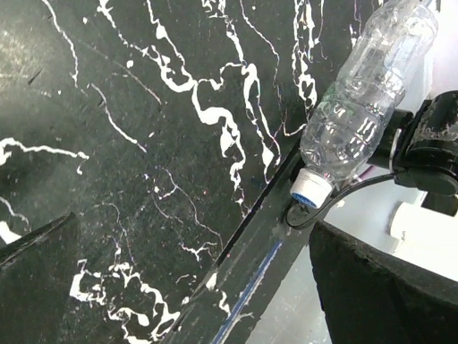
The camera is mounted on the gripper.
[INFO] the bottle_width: 6 centimetres
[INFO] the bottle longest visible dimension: 22 centimetres
